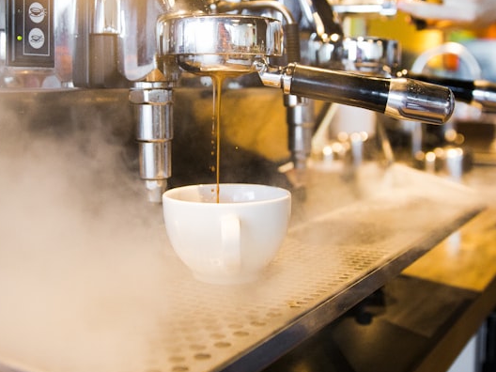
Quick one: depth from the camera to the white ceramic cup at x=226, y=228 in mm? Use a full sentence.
The z-distance from the camera to the white ceramic cup at x=226, y=228 is 521 mm.
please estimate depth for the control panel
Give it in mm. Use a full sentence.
Along the camera's viewing axis, the control panel is 623 mm out.
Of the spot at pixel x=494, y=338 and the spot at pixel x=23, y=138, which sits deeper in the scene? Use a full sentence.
Checking the spot at pixel x=494, y=338 against the spot at pixel x=23, y=138, the farther from the camera turns out to be the spot at pixel x=494, y=338.
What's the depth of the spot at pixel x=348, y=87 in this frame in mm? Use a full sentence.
The estimated depth of the spot at pixel x=348, y=87 from the camera is 567 mm.
